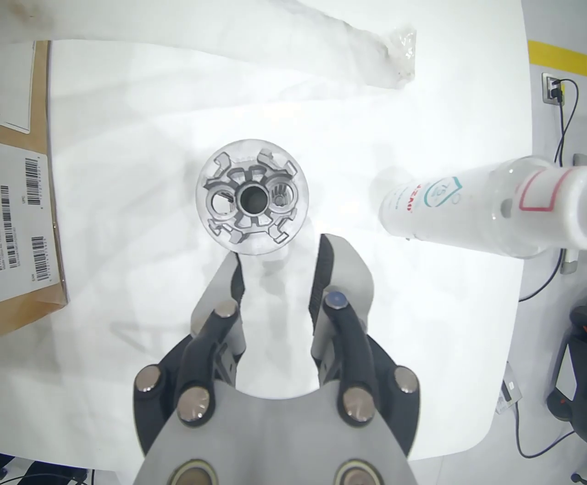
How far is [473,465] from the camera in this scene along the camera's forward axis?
839 mm

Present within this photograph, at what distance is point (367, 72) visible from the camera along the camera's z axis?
149 millimetres

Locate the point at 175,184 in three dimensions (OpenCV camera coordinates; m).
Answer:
(-0.082, -0.043, 0.162)

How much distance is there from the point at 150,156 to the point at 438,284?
24.3 cm

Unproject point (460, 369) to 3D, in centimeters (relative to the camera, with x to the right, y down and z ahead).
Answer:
(15.4, 11.1, 18.8)

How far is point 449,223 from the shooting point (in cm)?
9.8

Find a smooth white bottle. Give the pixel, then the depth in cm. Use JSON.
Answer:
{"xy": [459, 212], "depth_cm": 9.1}

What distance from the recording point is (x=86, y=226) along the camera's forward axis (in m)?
0.17

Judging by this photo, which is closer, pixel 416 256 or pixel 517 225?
pixel 517 225

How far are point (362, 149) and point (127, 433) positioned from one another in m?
0.32

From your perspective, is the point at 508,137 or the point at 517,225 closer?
the point at 517,225

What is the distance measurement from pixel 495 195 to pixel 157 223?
19.7cm

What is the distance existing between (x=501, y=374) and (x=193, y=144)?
1.082 feet

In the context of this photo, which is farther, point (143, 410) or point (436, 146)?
point (436, 146)

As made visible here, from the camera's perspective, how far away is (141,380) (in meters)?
0.07

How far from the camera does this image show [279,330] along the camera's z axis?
180mm

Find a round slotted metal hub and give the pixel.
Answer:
(253, 202)

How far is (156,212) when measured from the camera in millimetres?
165

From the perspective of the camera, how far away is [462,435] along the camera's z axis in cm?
20.0
